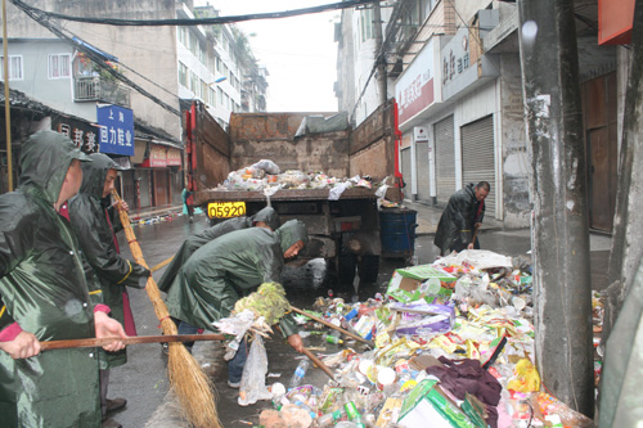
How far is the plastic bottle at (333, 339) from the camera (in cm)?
401.8
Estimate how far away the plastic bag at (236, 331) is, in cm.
275.0
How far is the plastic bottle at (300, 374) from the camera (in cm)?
327.3
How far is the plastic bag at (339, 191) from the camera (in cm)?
516.8
